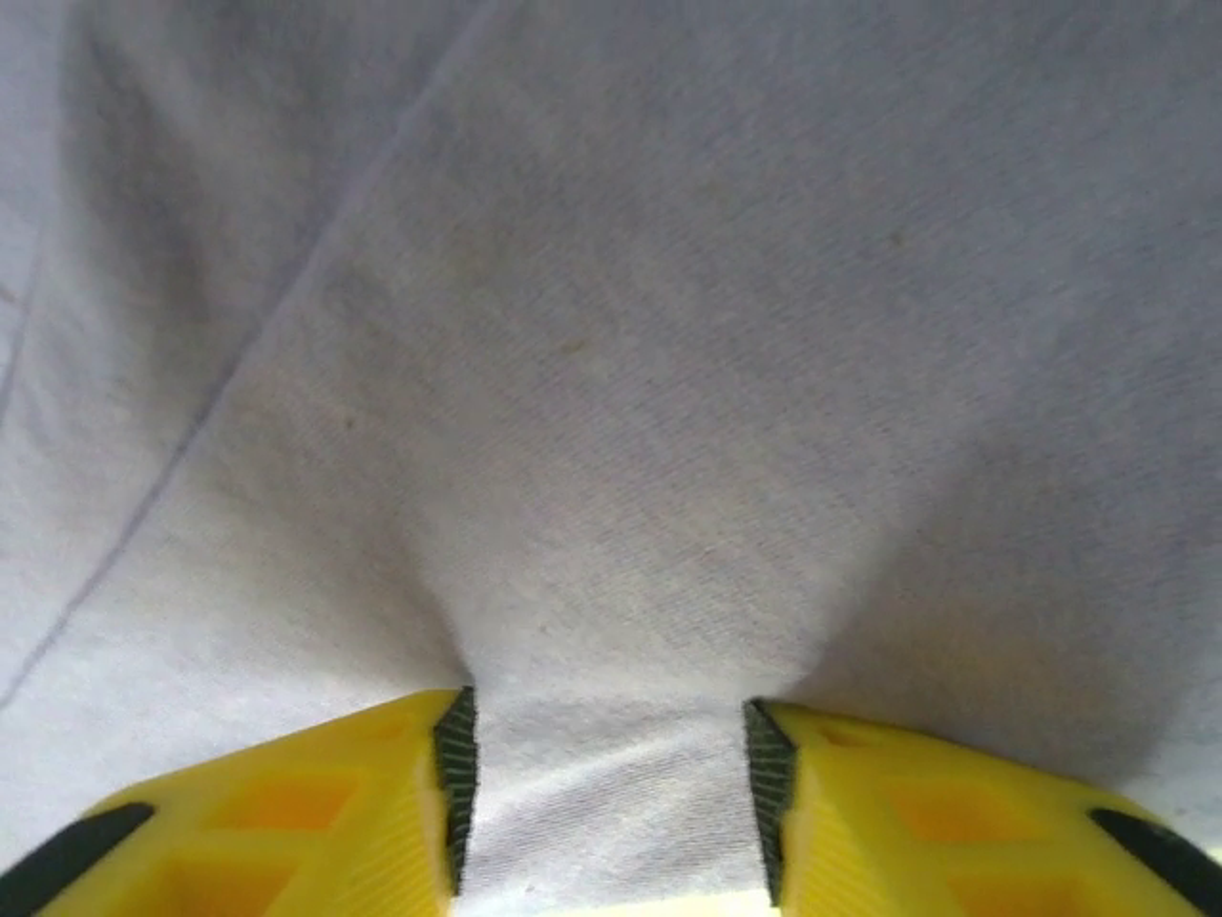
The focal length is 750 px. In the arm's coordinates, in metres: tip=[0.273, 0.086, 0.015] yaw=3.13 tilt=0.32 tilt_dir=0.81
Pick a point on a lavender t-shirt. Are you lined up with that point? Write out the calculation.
Lavender t-shirt: pixel (631, 383)
Where the gripper would land: (618, 727)
Error right in the image ≈ -0.001 m
Error up in the image ≈ 0.048 m
Image right, in the arm's axes = (cos(yaw), sin(yaw)) = (cos(3.13), sin(3.13)) = (-1.000, 0.012)
Image up, in the arm's axes = (-sin(yaw), cos(yaw)) = (-0.012, -1.000)
Move = error right * image right + error up * image up = -0.001 * (-1.000, 0.012) + 0.048 * (-0.012, -1.000) = (0.000, -0.048) m
Target = tip + move = (0.273, 0.086) + (0.000, -0.048) = (0.273, 0.038) m
Length of the move = sqrt(0.000^2 + (-0.048)^2) = 0.048 m
Lined up (within 0.02 m)? 0.048 >= 0.02, so no
